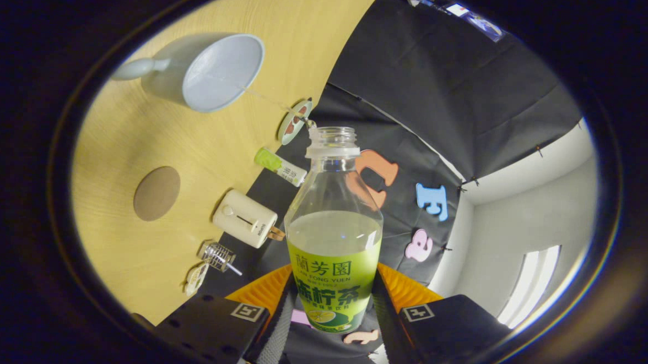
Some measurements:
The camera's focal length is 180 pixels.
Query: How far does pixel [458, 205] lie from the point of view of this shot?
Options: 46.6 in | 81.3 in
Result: 46.6 in
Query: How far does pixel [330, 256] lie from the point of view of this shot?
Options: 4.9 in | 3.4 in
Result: 3.4 in
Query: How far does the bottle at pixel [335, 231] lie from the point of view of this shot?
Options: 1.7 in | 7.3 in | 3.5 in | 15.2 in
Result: 3.5 in
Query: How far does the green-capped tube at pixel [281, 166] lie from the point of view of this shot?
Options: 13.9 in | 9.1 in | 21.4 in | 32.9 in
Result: 21.4 in
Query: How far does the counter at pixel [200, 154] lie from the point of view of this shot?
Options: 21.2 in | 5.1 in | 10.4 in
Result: 10.4 in
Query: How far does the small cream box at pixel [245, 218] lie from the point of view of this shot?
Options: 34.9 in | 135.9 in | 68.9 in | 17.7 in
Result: 17.7 in
